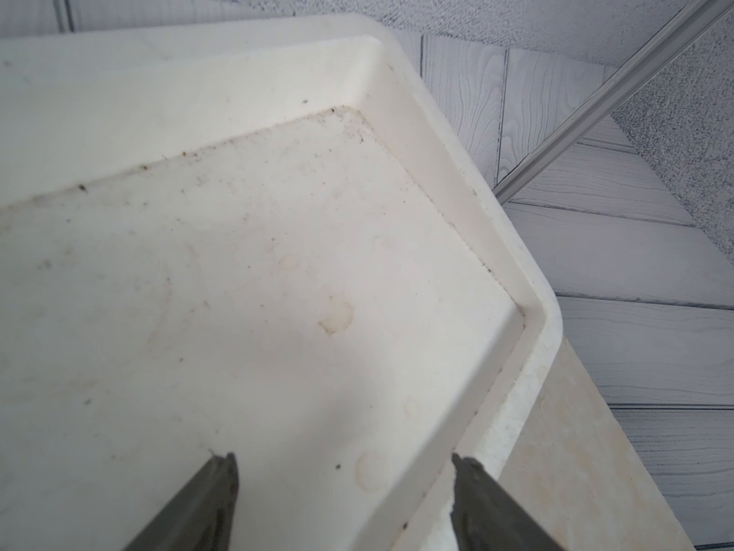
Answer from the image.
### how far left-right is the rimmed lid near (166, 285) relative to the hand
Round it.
Left: 0.06 m

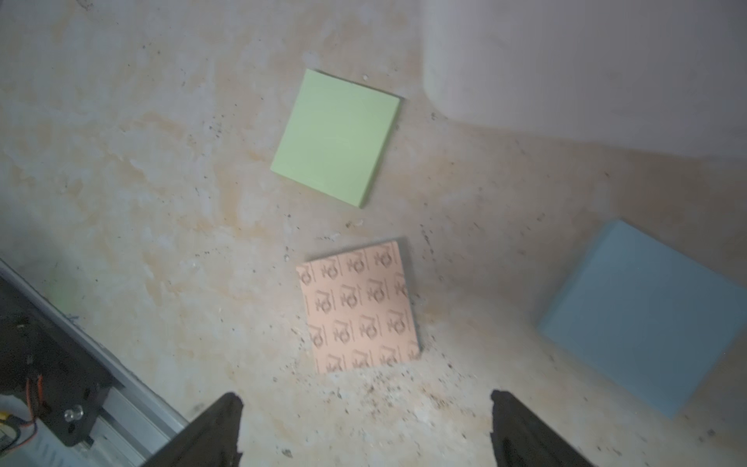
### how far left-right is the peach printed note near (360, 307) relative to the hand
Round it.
Left: 0.01 m

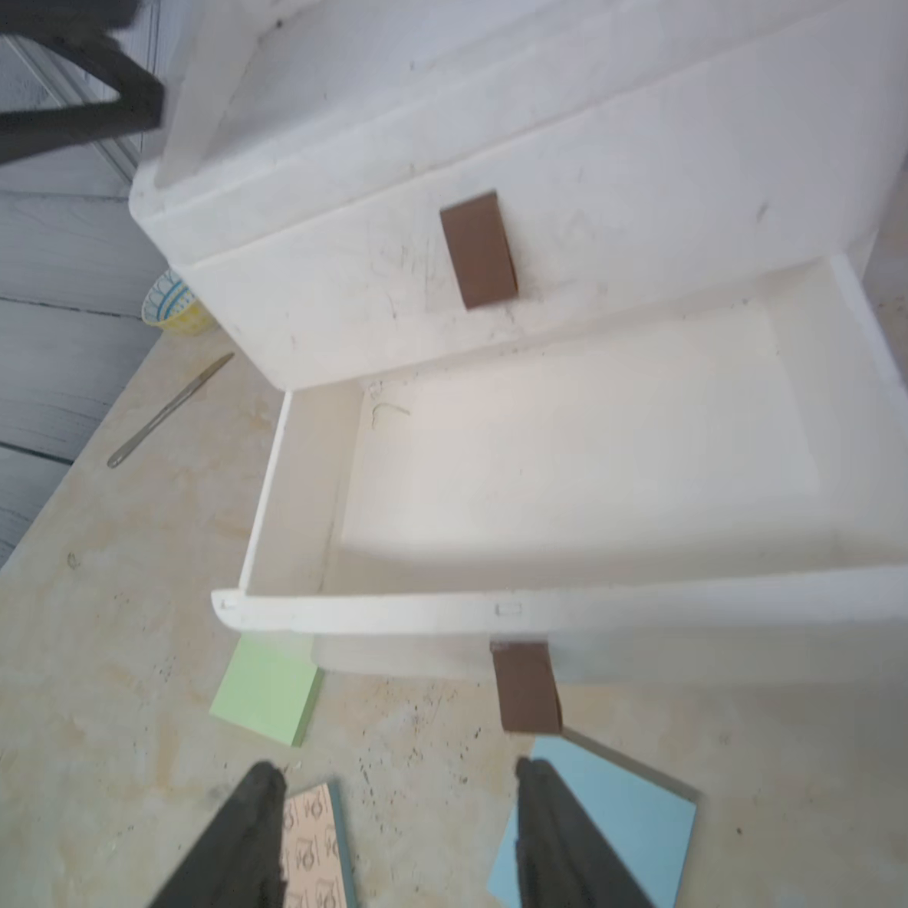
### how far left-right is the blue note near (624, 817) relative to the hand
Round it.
Right: 0.10 m

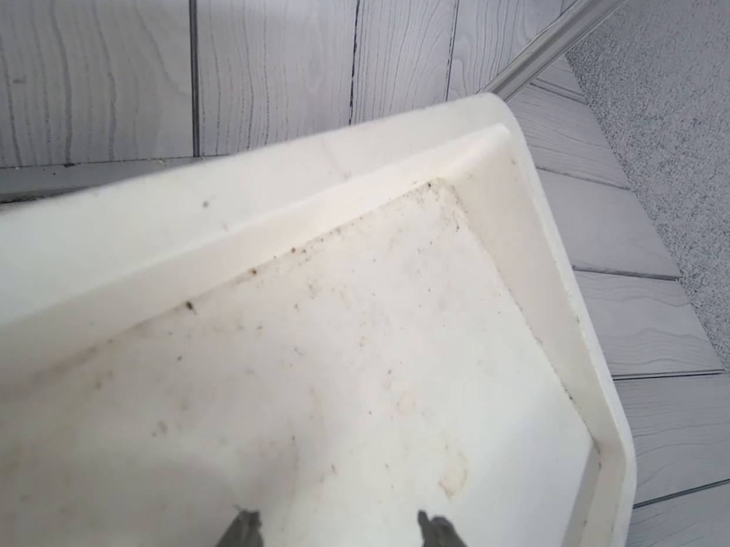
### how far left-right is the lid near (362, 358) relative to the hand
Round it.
Right: 0.01 m

